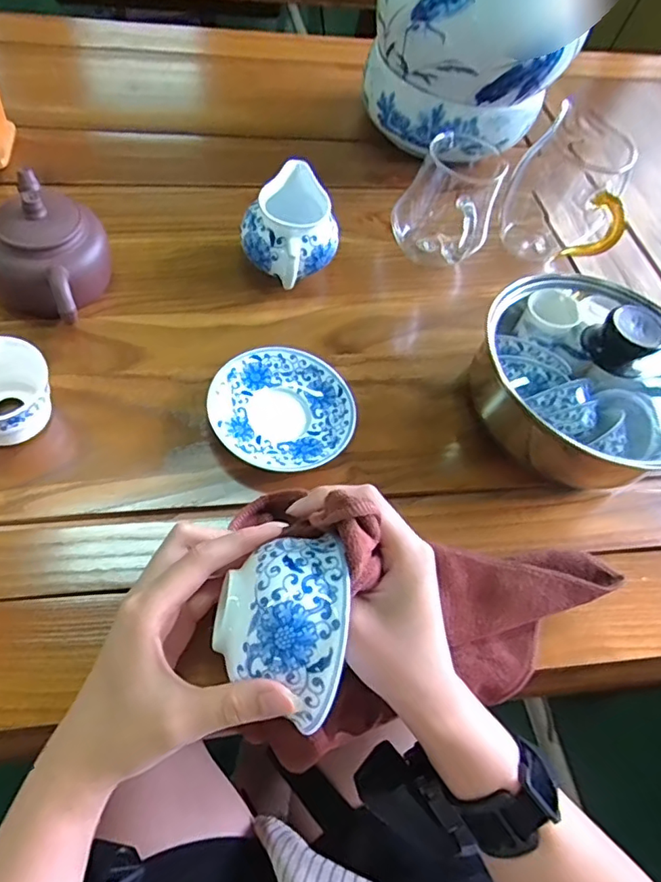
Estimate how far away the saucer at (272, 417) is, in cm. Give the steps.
Endpoints: (206, 409), (357, 409)
Actual size ~ 10.9 cm
Size in the image = 357 - 206 = 151 px
Focal length ~ 540 px
Distance = focal length * actual size / size in the image = 540 * 10.9 / 151 = 39.0 cm
